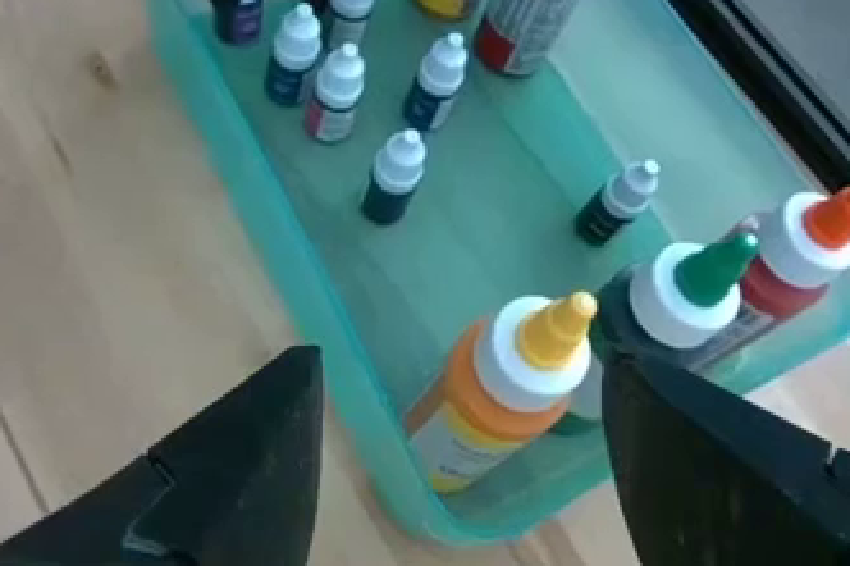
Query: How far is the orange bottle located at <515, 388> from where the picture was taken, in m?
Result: 0.201 m.
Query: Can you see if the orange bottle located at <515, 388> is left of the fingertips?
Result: No.
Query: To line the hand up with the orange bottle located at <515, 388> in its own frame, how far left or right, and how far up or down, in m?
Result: Right: 0.015 m and down: 0.045 m.
